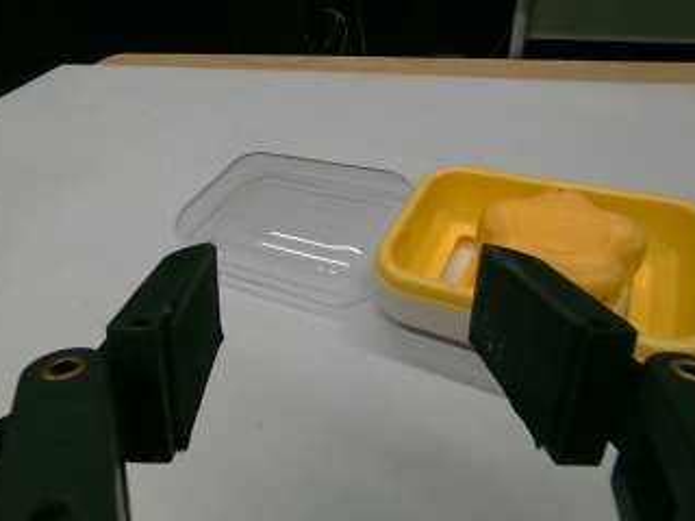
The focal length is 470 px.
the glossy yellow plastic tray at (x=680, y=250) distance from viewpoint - 0.219 m
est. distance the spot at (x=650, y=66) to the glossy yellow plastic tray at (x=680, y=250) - 0.297 m
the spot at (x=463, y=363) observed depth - 0.211 m
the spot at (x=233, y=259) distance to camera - 0.276 m
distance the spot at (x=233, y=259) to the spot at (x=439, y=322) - 0.131 m
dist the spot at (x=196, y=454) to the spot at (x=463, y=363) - 0.120 m
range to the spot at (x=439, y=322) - 0.205 m
